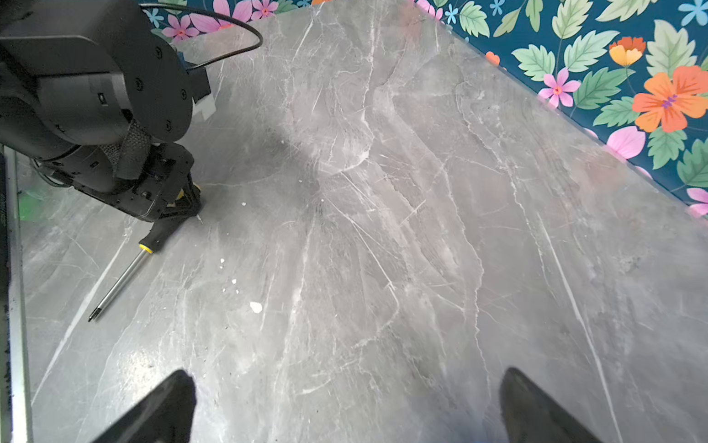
* **3D distance between the point at [310, 360] and the point at [33, 398]:** 23.2 centimetres.
* **less depth (the point at [203, 322] vs the point at [627, 280]):** The point at [203, 322].
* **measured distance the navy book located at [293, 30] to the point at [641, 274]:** Not found.
